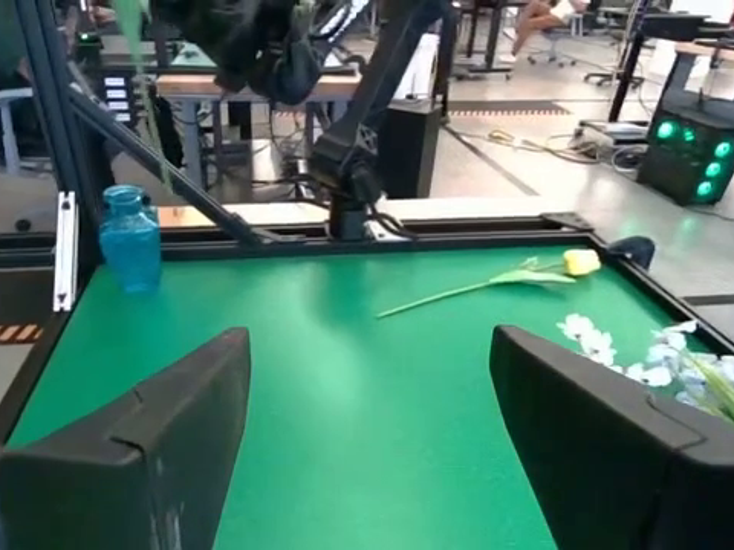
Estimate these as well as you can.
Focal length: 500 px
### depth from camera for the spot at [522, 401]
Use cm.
9.6 centimeters or so.

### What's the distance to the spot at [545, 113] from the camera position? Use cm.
454.9 centimeters, roughly.

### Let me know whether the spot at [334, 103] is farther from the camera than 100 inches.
No.

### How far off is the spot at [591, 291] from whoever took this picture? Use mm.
Roughly 675 millimeters from the viewpoint.

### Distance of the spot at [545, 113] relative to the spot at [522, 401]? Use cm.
Just about 493.4 centimeters.

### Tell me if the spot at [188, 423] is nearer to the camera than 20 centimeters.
Yes.

